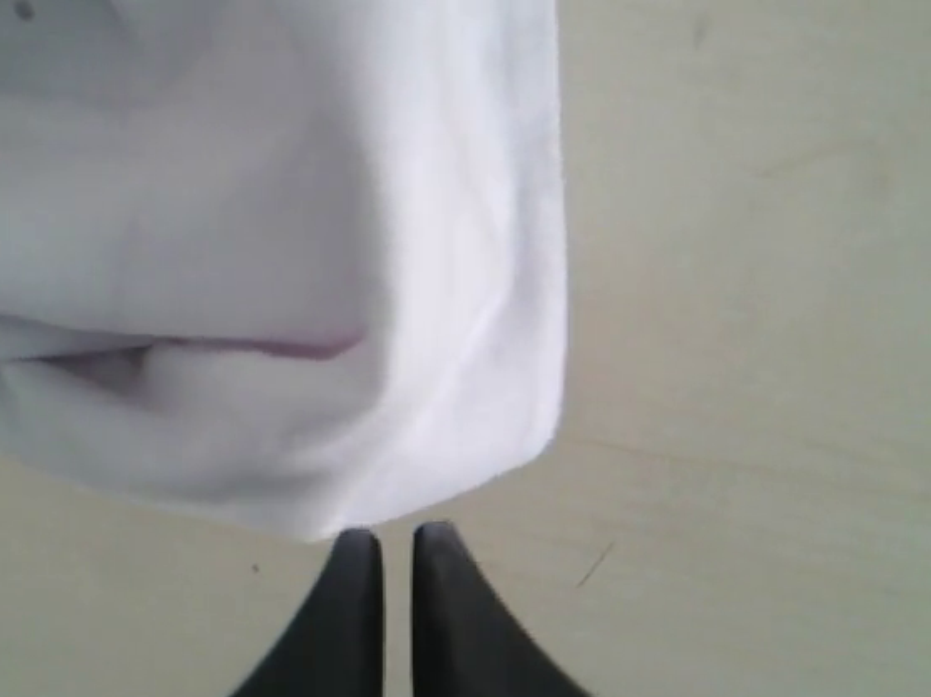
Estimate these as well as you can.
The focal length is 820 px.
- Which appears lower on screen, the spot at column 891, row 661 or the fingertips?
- the spot at column 891, row 661
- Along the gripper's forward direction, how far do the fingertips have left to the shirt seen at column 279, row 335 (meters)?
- 0.075 m
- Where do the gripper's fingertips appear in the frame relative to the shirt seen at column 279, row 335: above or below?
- below
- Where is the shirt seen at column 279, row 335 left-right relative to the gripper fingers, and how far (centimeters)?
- left 2.4 cm
